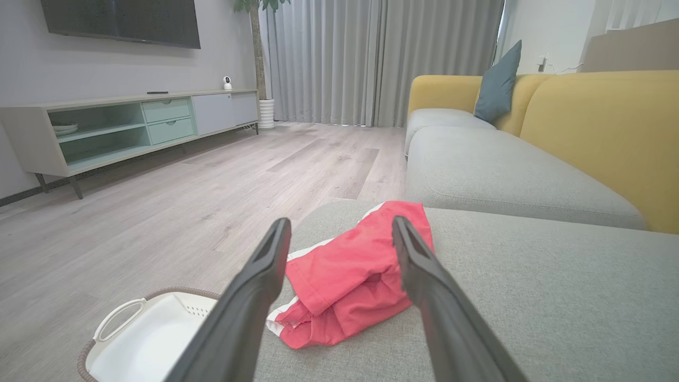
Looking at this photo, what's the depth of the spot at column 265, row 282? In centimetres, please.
7.6 centimetres.

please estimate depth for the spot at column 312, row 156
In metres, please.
2.275 metres.

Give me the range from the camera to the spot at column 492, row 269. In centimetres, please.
34.0 centimetres.

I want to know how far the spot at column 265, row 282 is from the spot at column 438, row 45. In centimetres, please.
397.0 centimetres.

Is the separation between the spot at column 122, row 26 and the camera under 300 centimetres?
Yes.

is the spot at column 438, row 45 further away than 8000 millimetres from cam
No.

